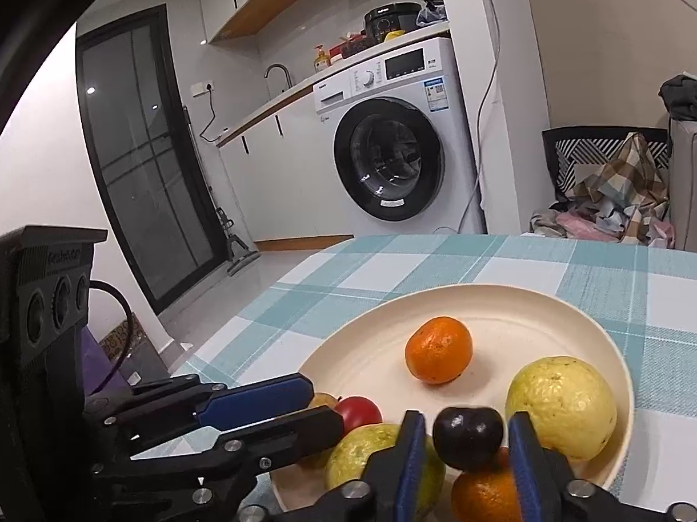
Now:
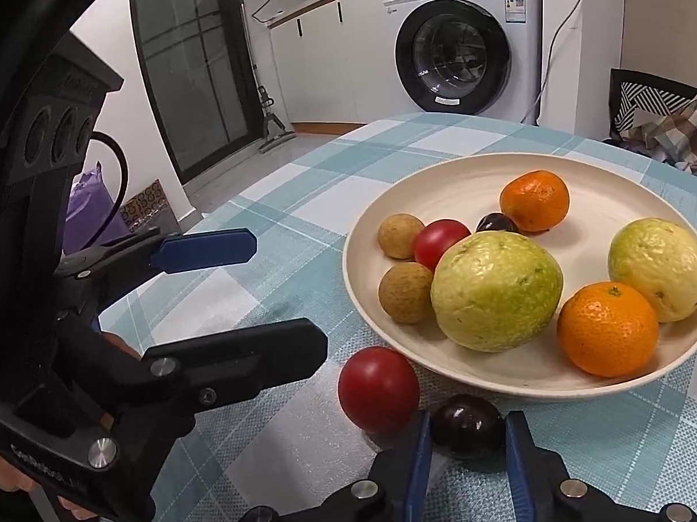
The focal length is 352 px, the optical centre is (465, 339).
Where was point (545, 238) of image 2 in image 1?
[456, 385]
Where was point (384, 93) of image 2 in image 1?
[333, 203]
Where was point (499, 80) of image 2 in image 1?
[436, 172]
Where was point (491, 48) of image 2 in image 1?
[422, 141]
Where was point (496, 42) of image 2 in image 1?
[426, 134]
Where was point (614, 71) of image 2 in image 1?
[545, 133]
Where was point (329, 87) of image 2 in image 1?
[282, 203]
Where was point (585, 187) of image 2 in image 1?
[498, 310]
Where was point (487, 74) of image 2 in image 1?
[424, 168]
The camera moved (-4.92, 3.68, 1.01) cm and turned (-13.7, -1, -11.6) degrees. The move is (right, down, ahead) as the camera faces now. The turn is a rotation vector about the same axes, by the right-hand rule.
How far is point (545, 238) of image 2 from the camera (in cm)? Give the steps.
Same point in image 1: (456, 385)
Lens distortion: small
Without the rotation = (456, 385) rotated by (13.7, 1, 11.6) degrees = (462, 299)
Disparity in x = 462 − 545 = -83 px
Pixels from centre = 462 − 465 = -3 px
Depth = (focal length × move right − pixels from centre × move ahead) ÷ disparity = (352 × (-4.92) − (-3) × 1.01) ÷ (-83) = (-1731.84 − (-3.03)) ÷ (-83) = -1728.81 ÷ (-83) = 20.8 cm
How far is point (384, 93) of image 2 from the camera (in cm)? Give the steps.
Same point in image 1: (333, 203)
Lens distortion: too large to triangulate
Depth by eye ≈ 130.1 cm
